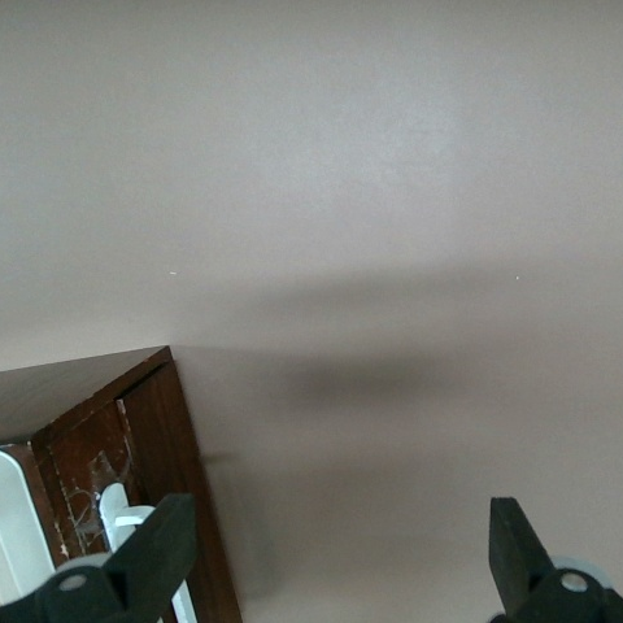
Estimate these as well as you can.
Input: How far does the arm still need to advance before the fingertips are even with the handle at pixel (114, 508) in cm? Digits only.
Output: 18.1
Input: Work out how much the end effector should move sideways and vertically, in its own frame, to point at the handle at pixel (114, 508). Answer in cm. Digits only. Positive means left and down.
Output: [+17.4, +11.5]
